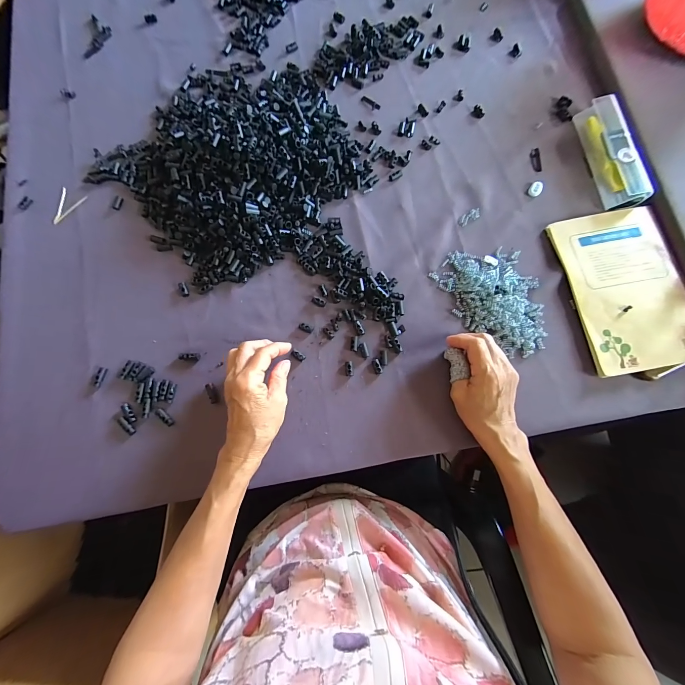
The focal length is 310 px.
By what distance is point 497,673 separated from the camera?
0.207m

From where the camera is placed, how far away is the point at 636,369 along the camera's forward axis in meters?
0.364

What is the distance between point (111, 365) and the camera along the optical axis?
15.24 inches

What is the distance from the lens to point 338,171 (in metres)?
0.428

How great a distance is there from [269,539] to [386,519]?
0.472ft

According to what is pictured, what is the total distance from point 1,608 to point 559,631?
3.154 feet

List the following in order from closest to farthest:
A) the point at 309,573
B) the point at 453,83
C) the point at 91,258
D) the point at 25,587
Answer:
the point at 309,573, the point at 91,258, the point at 453,83, the point at 25,587

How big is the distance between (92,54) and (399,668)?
878mm

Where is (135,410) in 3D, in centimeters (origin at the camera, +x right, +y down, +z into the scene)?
(-25.2, 8.2, 37.3)

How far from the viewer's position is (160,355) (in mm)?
390

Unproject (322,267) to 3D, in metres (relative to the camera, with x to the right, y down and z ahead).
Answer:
(-0.027, -0.099, 0.405)

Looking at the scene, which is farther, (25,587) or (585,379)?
(25,587)

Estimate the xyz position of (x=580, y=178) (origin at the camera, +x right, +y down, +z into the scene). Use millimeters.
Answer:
(339, -234, 434)

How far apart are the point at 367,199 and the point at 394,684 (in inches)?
18.98

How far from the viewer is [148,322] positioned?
405 millimetres

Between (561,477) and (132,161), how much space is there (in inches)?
43.01

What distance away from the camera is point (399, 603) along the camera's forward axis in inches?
10.24

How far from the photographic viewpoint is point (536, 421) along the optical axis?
1.233 feet

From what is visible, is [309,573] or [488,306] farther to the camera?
[488,306]

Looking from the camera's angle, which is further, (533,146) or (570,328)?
(533,146)

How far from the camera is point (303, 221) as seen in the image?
1.363ft

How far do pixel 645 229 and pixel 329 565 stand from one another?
0.563 metres

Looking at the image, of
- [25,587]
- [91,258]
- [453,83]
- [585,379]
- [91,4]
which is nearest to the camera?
[585,379]
